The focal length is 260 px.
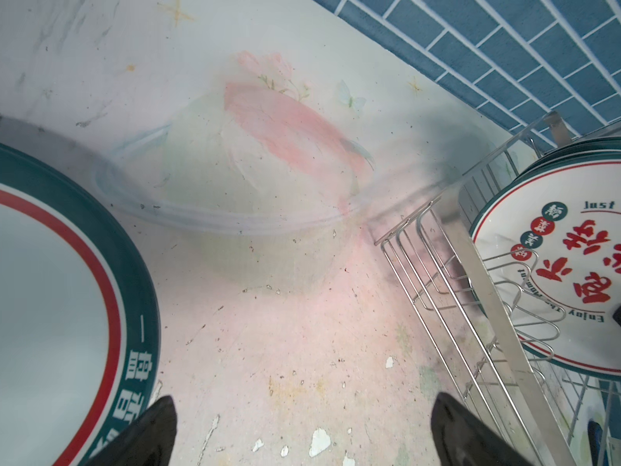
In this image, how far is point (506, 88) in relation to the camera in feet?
1.653

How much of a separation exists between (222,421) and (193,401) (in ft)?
0.084

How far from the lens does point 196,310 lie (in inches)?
7.39

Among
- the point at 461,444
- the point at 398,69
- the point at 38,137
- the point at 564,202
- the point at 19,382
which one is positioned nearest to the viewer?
the point at 461,444

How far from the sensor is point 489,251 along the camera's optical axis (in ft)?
0.990

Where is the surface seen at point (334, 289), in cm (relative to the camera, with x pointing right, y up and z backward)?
(2.3, -5.3, -25.2)

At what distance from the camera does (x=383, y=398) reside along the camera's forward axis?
248 millimetres

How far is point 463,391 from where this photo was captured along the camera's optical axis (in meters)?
0.306

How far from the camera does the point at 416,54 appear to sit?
0.447 meters

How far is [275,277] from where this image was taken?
0.738 ft

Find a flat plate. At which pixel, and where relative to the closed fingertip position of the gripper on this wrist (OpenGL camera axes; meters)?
[28, 290], offset (-0.151, 0.029, -0.046)

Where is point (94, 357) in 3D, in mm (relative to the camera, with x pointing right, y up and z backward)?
(-121, -65, -137)

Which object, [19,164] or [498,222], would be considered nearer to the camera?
[19,164]

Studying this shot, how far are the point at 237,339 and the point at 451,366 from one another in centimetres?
26.0

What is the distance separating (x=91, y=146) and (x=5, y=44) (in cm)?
7.6

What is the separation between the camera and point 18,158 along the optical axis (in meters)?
0.134

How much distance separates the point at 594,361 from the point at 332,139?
350 mm

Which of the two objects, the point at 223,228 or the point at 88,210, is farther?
the point at 223,228
